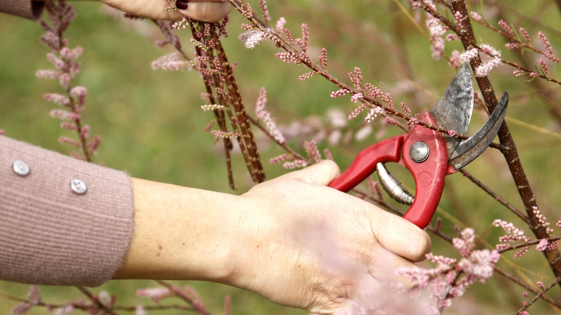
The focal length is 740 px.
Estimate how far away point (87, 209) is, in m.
0.467
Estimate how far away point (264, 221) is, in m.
0.496
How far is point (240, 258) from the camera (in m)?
0.493
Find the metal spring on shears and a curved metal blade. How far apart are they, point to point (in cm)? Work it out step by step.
Metal spring on shears: pixel (393, 185), depth ≈ 51.5 cm
Curved metal blade: pixel (456, 107), depth ≈ 48.7 cm
Gap across the image ≈ 6.4 cm
Depth gap = 51.5 - 48.7 = 2.8 cm
Distance = √(gap across the image² + depth gap²) = √(6.4² + 2.8²) = 7.0 cm
